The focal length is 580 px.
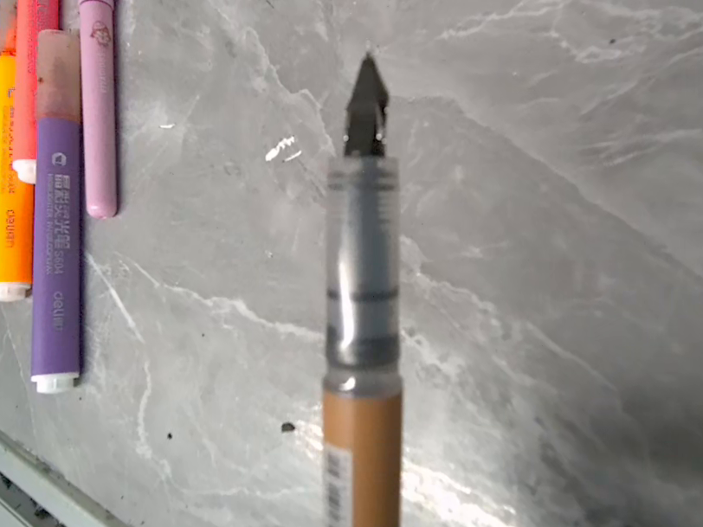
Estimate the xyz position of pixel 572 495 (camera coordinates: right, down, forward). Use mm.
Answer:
(47, 46, 127)

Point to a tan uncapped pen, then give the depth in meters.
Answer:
(364, 293), 0.079 meters

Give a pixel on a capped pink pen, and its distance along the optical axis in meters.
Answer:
(98, 42), 0.219 meters

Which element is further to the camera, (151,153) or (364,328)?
(151,153)

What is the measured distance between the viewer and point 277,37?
18.3cm

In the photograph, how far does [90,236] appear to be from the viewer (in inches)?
8.78

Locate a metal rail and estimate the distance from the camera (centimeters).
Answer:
[26,484], 22.5 centimeters

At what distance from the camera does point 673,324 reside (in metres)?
0.12

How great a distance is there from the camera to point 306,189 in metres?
0.17

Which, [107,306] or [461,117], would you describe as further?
[107,306]

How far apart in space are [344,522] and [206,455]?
11.2cm

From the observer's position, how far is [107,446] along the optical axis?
0.675 feet

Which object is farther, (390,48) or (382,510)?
(390,48)

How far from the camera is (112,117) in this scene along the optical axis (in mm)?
219

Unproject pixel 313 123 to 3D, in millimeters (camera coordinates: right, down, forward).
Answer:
(-11, -40, 173)

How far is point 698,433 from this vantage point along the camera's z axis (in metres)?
0.12

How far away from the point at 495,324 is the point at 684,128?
56mm

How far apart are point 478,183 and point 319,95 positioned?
0.188 feet

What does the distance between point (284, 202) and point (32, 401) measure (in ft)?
0.45

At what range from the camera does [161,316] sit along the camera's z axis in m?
0.20
